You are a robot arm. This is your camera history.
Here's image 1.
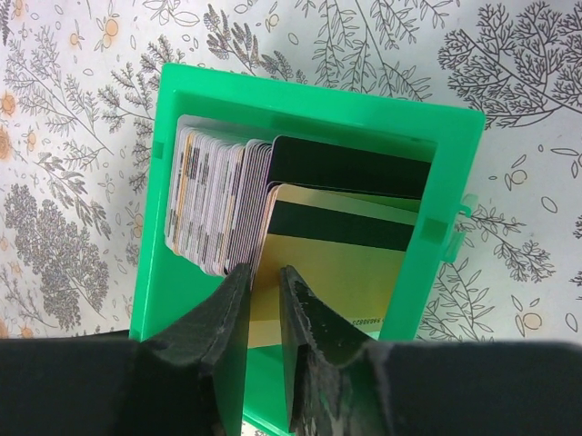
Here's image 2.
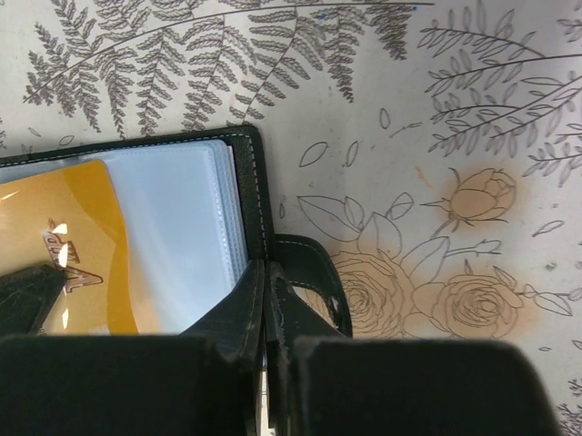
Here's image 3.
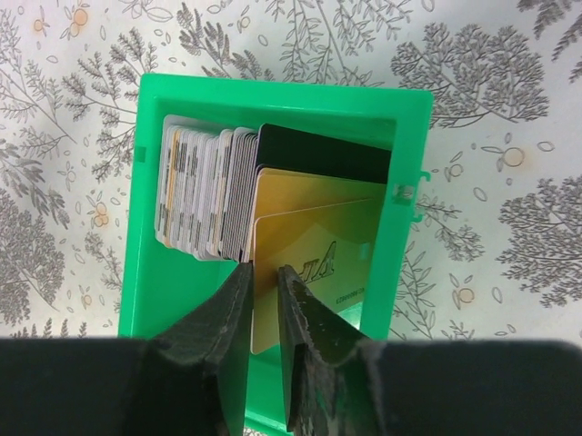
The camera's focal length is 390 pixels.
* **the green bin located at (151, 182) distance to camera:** 17.1 cm.
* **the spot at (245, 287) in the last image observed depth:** 11.4 cm.
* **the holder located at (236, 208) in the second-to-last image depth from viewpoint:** 14.5 cm.
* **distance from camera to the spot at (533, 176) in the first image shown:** 17.3 cm.
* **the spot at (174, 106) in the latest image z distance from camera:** 16.6 cm.
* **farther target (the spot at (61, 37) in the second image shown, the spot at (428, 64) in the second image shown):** The spot at (61, 37) in the second image shown.
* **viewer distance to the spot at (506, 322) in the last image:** 20.1 cm.
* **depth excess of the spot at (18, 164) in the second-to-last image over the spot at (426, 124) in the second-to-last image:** 3.2 cm.
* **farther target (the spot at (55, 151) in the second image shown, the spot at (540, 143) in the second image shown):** The spot at (55, 151) in the second image shown.
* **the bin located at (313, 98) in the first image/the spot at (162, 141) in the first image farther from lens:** The spot at (162, 141) in the first image.
